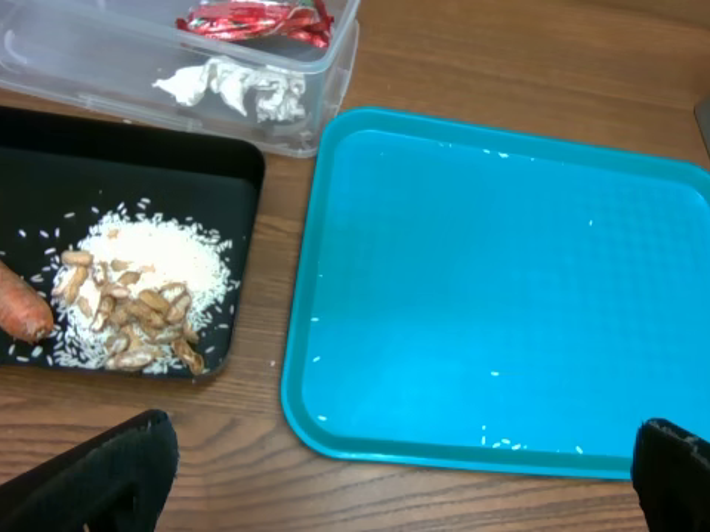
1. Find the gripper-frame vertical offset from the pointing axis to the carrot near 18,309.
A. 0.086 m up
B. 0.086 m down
B
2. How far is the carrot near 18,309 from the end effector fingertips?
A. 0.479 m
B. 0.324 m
B
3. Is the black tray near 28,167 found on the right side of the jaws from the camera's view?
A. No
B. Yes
A
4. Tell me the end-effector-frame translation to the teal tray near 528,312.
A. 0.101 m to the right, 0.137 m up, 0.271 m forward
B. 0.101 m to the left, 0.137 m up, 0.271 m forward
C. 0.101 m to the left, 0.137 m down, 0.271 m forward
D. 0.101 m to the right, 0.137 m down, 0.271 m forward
D
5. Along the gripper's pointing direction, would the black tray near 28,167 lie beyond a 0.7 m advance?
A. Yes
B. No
B
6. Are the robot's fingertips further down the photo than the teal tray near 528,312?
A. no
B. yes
B
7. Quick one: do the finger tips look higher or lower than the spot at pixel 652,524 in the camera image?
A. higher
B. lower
A
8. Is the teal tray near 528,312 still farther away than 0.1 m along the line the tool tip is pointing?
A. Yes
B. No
A
